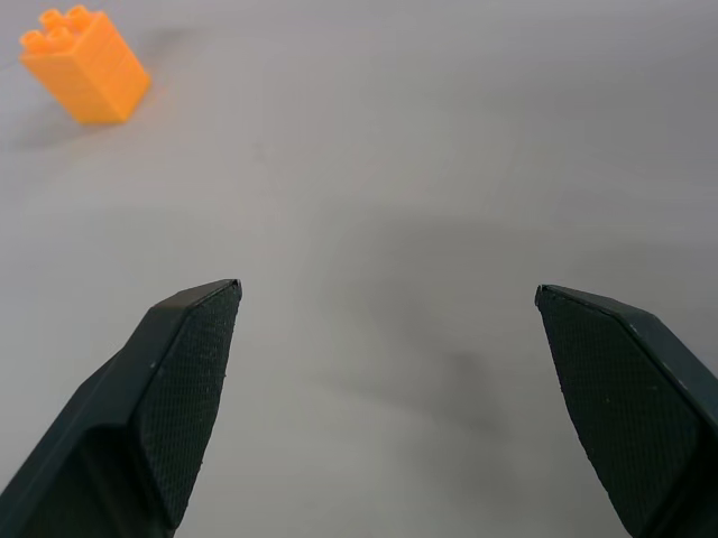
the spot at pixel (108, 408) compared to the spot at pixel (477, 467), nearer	The spot at pixel (108, 408)
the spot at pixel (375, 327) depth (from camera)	12.7 cm
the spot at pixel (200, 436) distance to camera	7.5 cm
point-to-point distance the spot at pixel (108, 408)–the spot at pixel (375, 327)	7.9 cm
